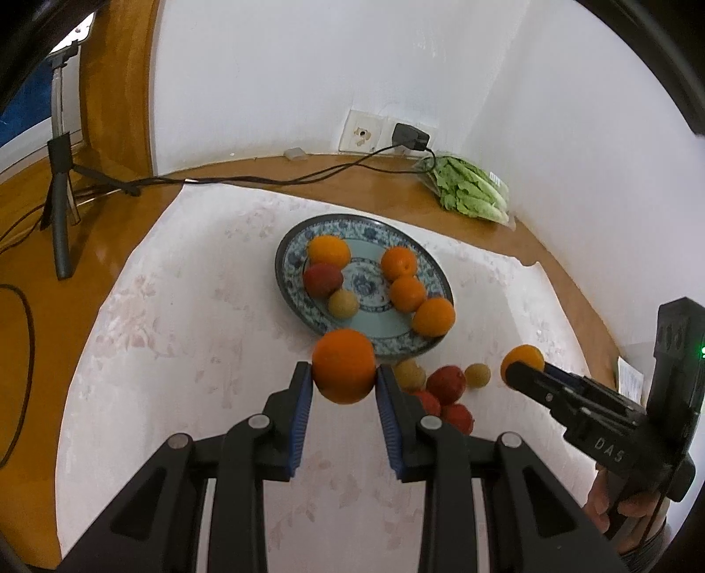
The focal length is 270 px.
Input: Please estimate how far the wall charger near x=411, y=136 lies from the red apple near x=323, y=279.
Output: 0.411 m
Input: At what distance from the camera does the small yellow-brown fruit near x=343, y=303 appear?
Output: 0.212 m
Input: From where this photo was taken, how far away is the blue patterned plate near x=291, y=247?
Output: 0.249 m
